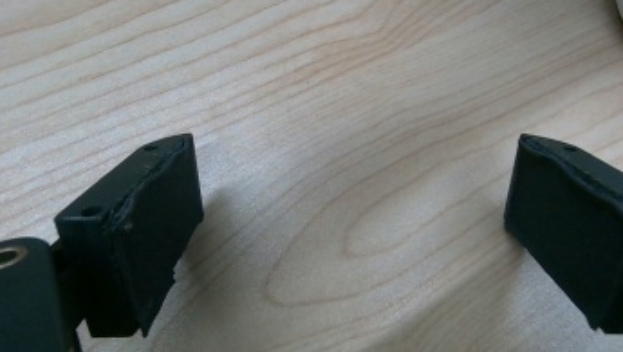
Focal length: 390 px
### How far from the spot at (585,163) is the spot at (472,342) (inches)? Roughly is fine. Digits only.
2

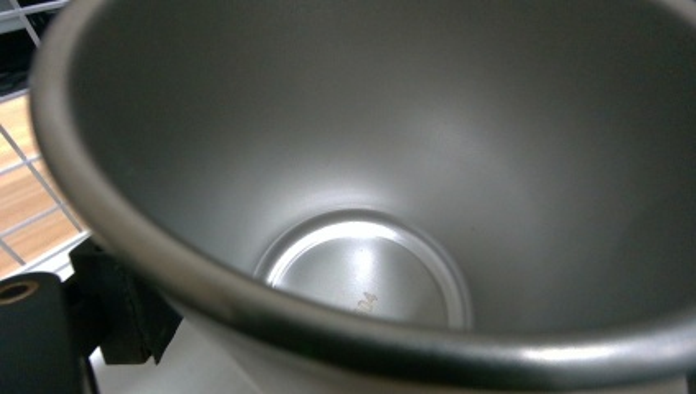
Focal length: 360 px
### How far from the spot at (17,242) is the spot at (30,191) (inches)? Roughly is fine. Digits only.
2

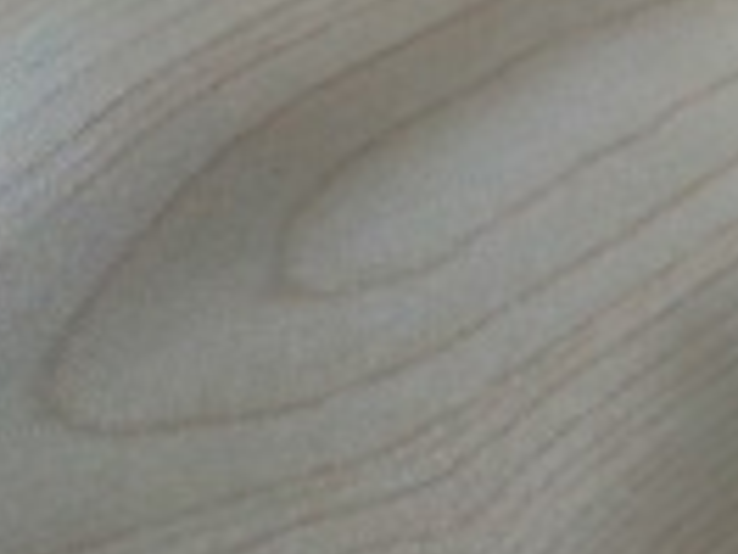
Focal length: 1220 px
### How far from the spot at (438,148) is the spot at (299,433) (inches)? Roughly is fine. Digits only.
1

